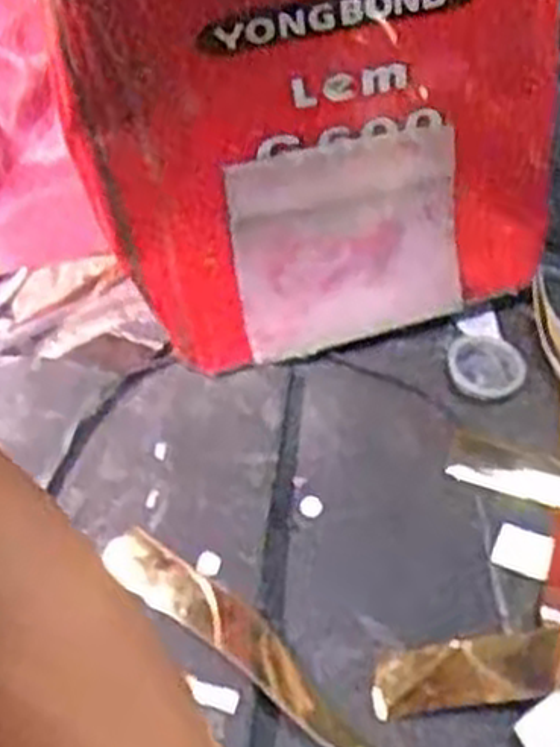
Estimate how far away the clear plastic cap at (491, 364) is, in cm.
69.7
